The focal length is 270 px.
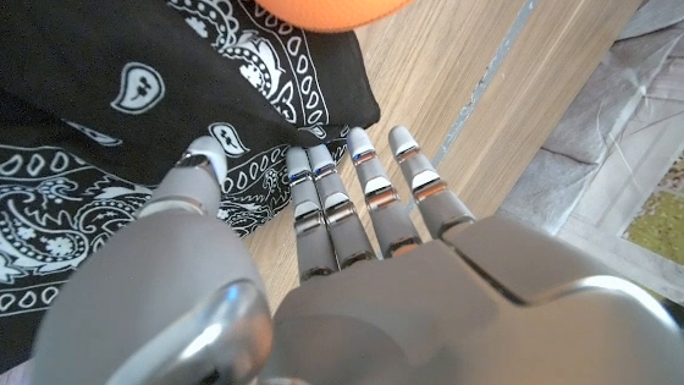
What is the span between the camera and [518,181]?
1.682 feet

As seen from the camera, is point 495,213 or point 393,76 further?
point 495,213

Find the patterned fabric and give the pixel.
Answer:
(50, 103)

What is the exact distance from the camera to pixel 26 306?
5.79 inches

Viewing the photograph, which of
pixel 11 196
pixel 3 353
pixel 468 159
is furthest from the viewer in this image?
pixel 468 159

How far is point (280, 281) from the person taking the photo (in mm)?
274

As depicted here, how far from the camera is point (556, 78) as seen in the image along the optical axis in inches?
16.09

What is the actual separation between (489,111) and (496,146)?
0.240 ft

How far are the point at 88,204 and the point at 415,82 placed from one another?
0.26 meters

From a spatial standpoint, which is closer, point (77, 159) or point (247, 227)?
point (77, 159)

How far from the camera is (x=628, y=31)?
450 mm

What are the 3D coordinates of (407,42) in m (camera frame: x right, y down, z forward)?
(0.052, -0.113, 0.227)

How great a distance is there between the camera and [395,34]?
0.711ft

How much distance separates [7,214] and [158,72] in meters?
0.12

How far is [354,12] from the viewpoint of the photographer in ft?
0.34

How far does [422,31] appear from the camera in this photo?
0.23m

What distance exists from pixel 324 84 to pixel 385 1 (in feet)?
0.21

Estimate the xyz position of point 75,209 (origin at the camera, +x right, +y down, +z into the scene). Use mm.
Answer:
(-150, 9, 142)
